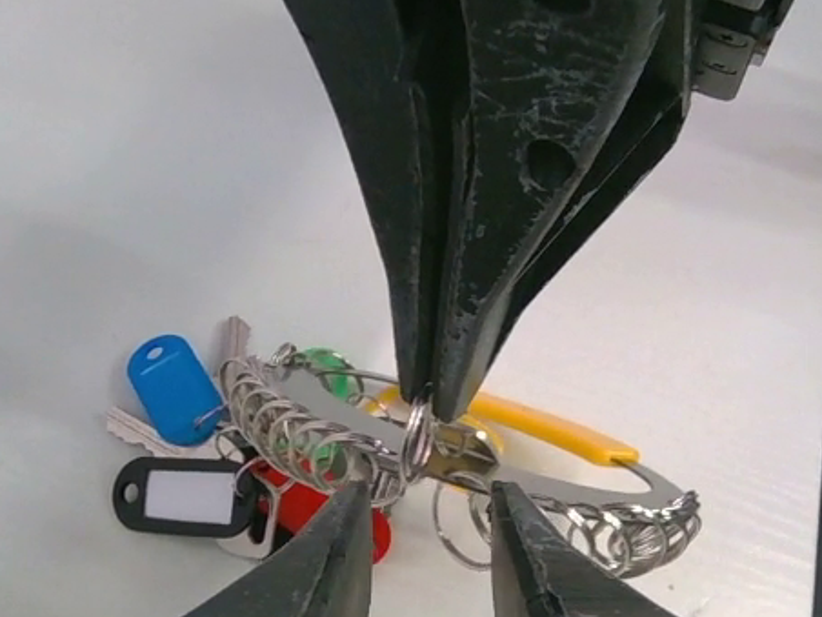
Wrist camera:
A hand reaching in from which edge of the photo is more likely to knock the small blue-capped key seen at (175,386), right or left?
left

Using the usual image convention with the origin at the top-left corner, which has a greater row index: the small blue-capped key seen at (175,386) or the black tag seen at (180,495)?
the black tag

